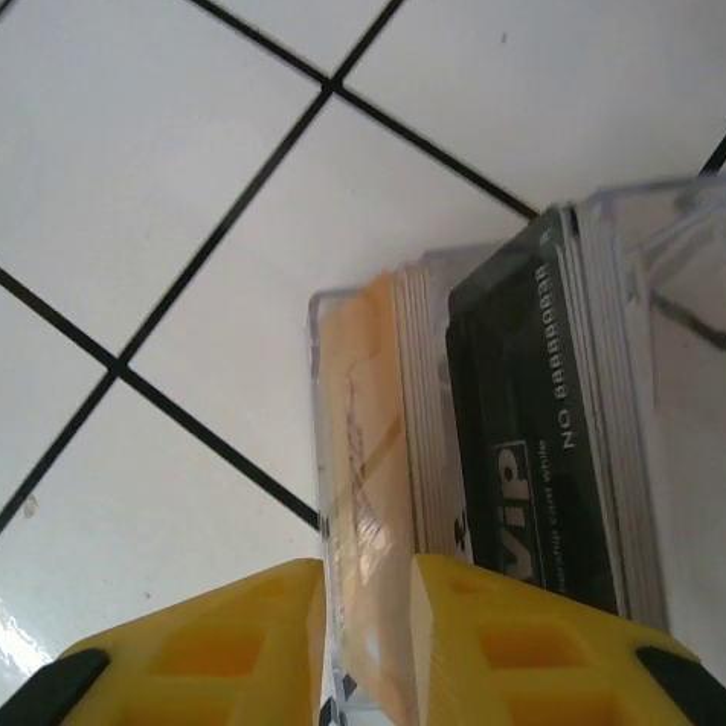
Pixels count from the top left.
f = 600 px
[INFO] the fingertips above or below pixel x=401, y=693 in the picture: above
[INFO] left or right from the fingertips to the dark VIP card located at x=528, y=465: right
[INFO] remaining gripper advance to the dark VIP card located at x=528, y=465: 6 millimetres
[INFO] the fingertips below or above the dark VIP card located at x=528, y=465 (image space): below
